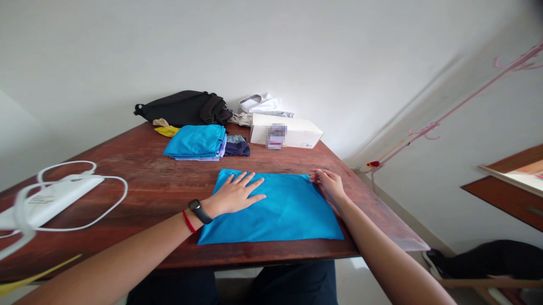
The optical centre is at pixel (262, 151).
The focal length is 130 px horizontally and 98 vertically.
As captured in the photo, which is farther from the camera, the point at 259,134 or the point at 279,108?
the point at 279,108

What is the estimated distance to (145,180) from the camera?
1.247 ft

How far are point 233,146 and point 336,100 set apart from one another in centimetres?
108.3

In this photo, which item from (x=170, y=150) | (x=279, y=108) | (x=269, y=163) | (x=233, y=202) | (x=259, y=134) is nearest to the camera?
(x=233, y=202)

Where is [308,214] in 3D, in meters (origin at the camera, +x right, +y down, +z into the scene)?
(0.120, 0.219, 0.342)

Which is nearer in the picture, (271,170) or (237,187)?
(237,187)

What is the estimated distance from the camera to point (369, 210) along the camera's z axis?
1.352 ft

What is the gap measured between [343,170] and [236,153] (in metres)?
0.469

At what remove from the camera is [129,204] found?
12.24 inches

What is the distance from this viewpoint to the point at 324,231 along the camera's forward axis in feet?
1.006

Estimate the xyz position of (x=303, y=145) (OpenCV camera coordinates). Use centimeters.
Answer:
(21.0, -3.6, 67.3)

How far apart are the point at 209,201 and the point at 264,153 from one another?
347 mm

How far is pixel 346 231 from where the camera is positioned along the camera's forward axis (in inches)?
12.93

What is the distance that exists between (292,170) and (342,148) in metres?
1.220

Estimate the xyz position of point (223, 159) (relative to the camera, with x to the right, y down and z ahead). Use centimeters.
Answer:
(-15.3, 4.7, 50.4)

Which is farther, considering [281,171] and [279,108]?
[279,108]

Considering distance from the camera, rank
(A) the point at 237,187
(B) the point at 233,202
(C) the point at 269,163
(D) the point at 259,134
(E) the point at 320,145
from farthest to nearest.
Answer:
(E) the point at 320,145
(D) the point at 259,134
(C) the point at 269,163
(A) the point at 237,187
(B) the point at 233,202

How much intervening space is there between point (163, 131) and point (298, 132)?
620 mm

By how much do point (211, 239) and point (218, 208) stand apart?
7.7cm

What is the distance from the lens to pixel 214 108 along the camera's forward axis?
2.317 ft

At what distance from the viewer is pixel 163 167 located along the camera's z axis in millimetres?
436

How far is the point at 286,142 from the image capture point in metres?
0.620

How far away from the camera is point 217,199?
0.298 meters
